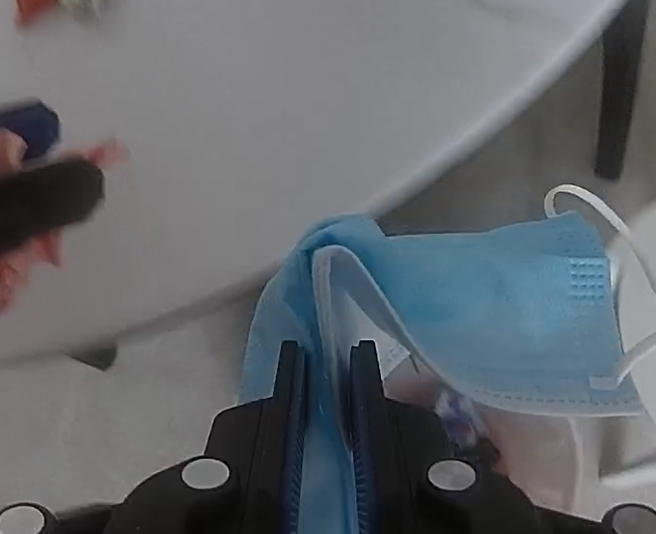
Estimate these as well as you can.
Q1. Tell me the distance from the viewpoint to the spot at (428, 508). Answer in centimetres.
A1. About 7.6 centimetres.

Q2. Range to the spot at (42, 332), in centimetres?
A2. About 31.4 centimetres from the camera.

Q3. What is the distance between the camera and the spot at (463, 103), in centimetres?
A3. The camera is 28.8 centimetres from the spot at (463, 103).

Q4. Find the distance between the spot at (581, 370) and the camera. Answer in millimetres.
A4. 147 millimetres or so.

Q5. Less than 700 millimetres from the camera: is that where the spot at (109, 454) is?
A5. nope

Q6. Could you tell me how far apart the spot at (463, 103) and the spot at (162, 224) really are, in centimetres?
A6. roughly 17.2 centimetres

